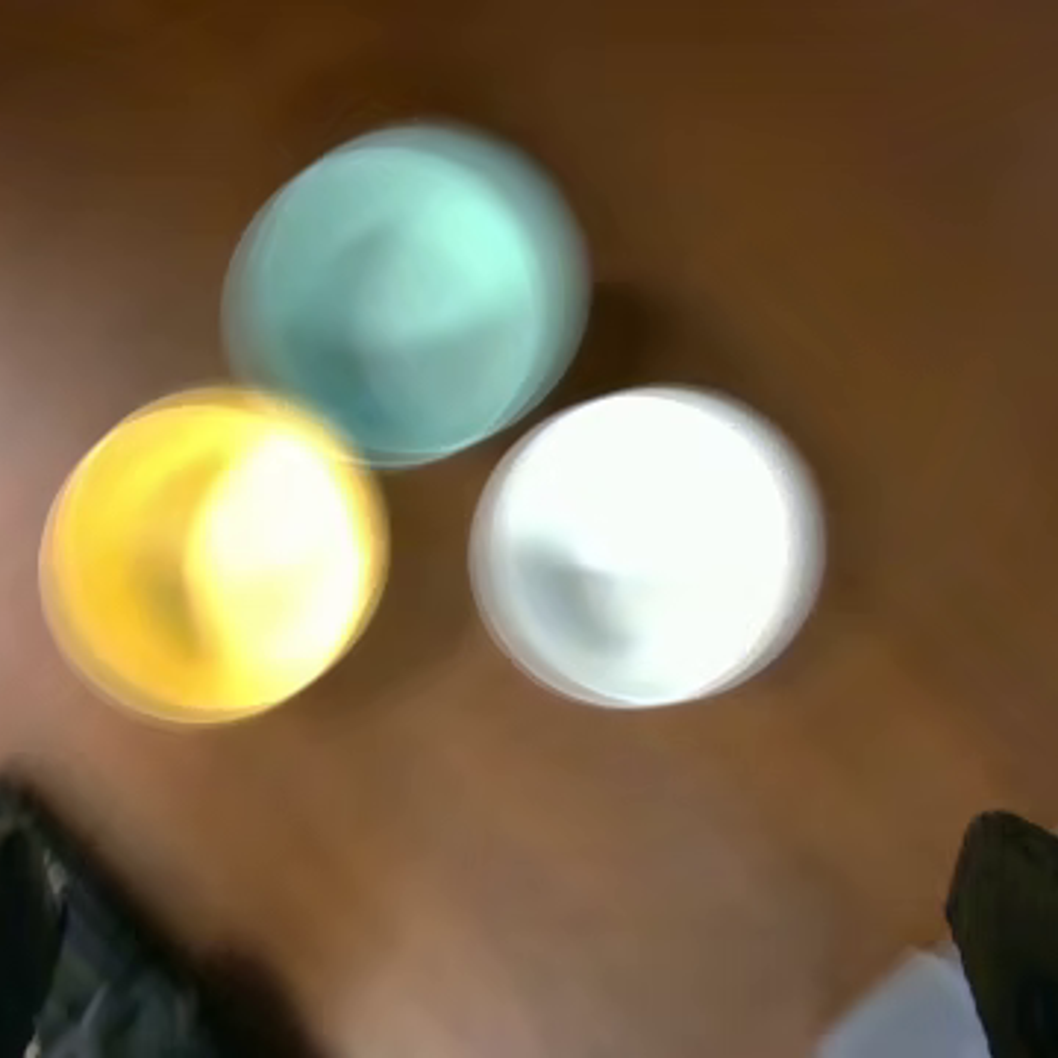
**the pale blue-green bowl at (409, 277), width
[mm]**
140 mm

**How far is the pale blue-green bowl at (409, 277) from where the picture was taken (mm)?**
410 mm

